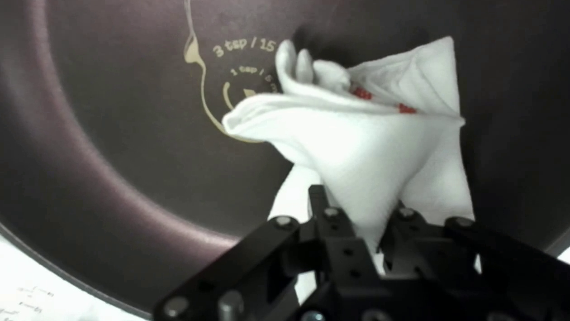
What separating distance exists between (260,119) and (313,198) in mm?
42

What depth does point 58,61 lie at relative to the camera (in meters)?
0.188

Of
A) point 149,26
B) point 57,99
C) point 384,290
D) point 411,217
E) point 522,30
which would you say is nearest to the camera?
point 384,290

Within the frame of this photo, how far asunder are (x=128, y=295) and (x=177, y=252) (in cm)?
3.8

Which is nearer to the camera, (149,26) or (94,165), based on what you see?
(149,26)

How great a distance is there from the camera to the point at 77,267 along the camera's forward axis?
212 mm

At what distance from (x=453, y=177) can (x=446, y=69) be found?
0.158 ft

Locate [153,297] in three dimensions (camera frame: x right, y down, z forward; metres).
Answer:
(-0.084, 0.088, 0.213)

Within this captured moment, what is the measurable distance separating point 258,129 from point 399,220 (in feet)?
0.236

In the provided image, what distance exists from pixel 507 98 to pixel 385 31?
6.9cm

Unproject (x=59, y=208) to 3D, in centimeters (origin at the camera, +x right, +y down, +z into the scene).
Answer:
(-14.4, 3.1, 21.2)

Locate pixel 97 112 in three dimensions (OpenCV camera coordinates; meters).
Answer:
(-0.115, -0.030, 0.203)

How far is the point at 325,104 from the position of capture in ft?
0.465

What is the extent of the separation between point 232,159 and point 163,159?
46 mm

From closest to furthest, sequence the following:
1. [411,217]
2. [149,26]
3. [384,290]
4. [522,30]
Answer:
[384,290]
[411,217]
[522,30]
[149,26]

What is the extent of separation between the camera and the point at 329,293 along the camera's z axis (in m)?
0.086

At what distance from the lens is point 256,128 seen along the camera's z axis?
0.153 metres

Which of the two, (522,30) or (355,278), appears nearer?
(355,278)

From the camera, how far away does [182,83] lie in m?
0.188

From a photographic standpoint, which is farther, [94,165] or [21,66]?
[94,165]

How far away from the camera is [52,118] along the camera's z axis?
0.668ft

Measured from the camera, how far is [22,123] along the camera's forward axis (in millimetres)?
195

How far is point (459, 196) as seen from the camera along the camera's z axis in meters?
0.151
